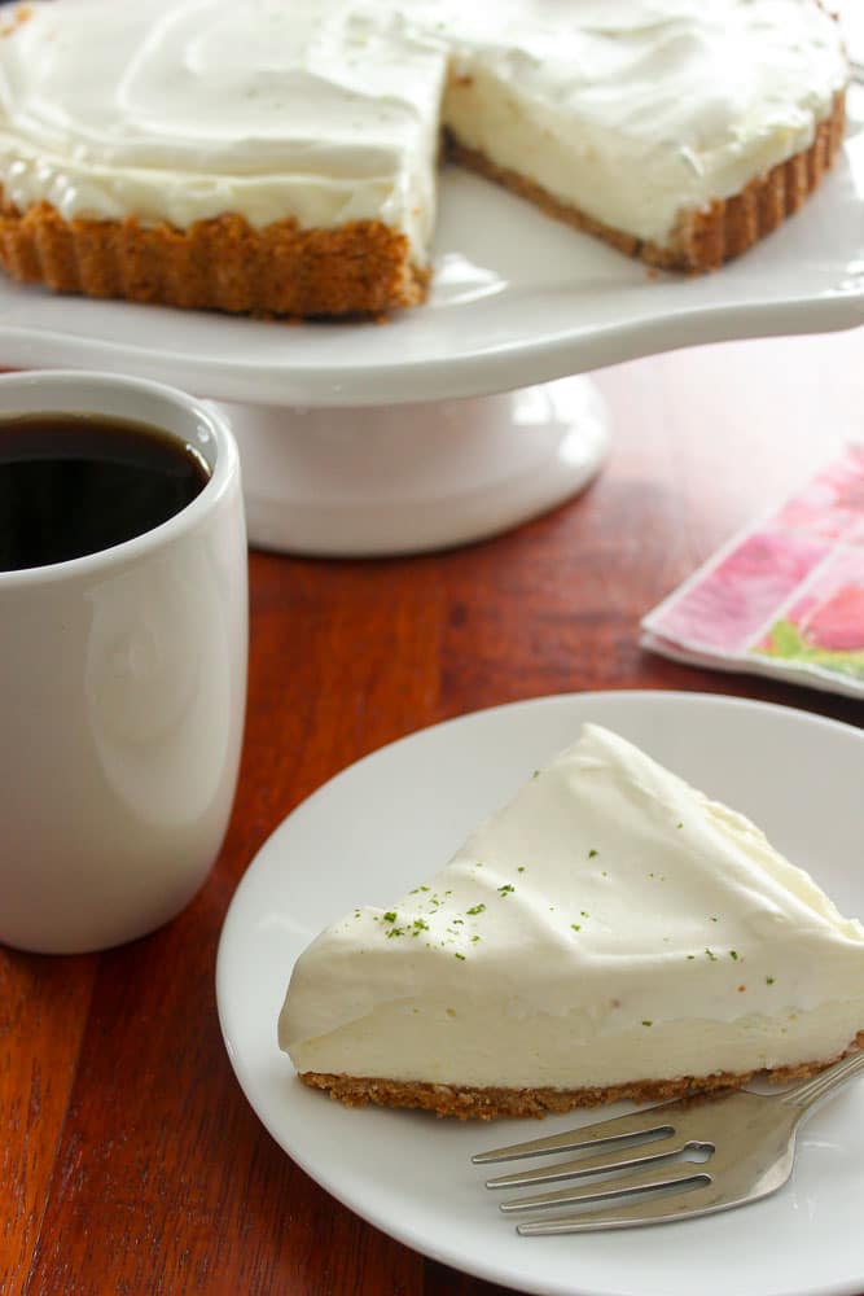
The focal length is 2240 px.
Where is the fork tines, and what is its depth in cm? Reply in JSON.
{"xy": [612, 1156], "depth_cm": 44.5}
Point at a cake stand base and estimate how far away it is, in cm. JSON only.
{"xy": [416, 467], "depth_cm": 64.0}
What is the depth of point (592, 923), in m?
0.455
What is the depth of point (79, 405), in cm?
50.2
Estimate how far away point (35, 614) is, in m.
0.457
